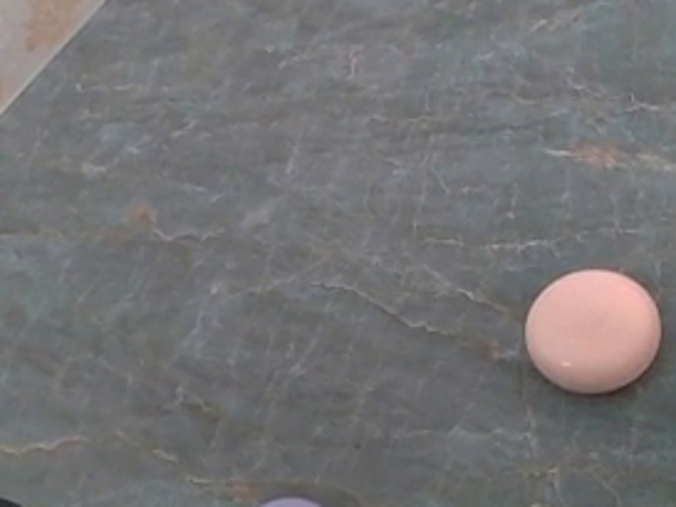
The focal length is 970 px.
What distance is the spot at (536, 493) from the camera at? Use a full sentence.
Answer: From the lens, the spot at (536, 493) is about 0.352 m away.
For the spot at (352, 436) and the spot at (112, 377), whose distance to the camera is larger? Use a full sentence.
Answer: As for the spot at (352, 436) and the spot at (112, 377), the farther away is the spot at (112, 377).
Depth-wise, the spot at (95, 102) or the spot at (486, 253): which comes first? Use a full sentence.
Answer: When the spot at (95, 102) and the spot at (486, 253) are compared by distance to the camera, the closer is the spot at (486, 253).
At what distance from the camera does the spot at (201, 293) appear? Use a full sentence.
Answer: The camera sees the spot at (201, 293) at a depth of 0.471 m.
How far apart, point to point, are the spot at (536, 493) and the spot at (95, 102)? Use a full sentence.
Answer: Taking depth into account, the spot at (536, 493) and the spot at (95, 102) are 0.377 m apart.
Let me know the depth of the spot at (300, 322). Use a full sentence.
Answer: From where the picture was taken, the spot at (300, 322) is about 0.437 m away.
